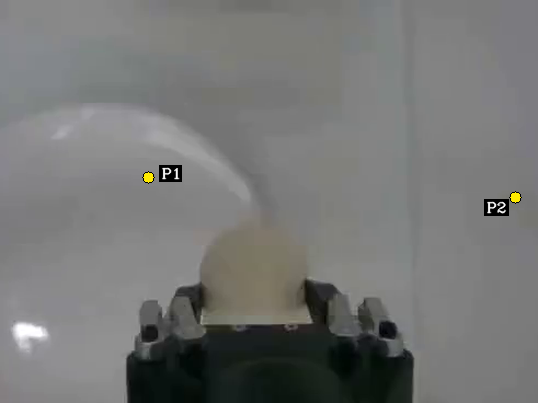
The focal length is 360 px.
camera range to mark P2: 52.0 centimeters
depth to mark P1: 33.8 centimeters
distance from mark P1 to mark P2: 49.2 centimeters
